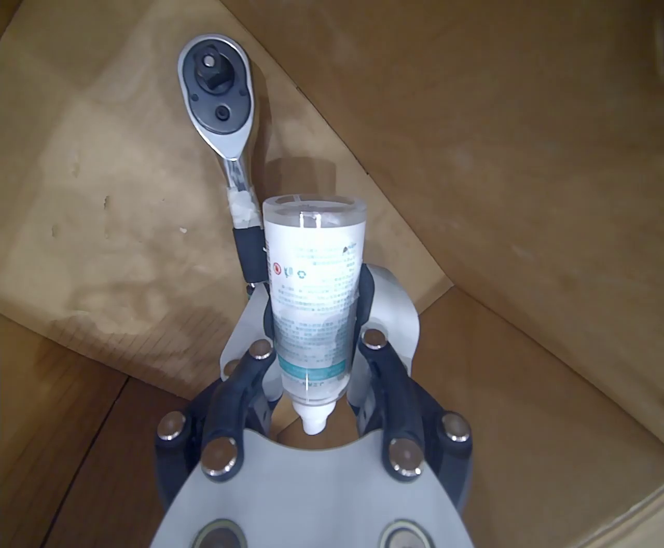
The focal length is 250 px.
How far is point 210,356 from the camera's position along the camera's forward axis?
0.192 m

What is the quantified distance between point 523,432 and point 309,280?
0.143 m

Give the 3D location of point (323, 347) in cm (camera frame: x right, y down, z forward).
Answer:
(-0.1, 3.3, 11.2)

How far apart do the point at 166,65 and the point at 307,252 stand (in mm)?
117

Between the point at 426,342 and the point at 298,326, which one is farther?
the point at 426,342

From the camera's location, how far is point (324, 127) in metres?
0.141

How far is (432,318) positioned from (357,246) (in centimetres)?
13.6

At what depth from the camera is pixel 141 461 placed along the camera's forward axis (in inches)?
5.93

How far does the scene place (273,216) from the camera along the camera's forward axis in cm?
9.7

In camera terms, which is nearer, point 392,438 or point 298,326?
point 392,438

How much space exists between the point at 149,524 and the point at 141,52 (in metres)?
0.247

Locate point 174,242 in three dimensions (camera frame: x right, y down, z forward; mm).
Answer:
(-92, -19, 150)

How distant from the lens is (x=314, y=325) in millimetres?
108

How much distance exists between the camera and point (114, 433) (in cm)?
15.1

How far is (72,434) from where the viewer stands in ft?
0.435

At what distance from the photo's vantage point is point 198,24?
0.107 m

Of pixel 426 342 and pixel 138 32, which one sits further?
pixel 426 342

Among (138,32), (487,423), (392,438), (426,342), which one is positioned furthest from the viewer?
(426,342)

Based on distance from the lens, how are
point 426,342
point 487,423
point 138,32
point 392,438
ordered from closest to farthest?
point 392,438 < point 138,32 < point 487,423 < point 426,342

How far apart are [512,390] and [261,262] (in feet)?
0.541

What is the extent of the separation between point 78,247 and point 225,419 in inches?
5.86

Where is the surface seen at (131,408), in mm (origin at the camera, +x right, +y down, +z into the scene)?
(-135, 92, 168)

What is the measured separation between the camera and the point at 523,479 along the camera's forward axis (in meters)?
0.118
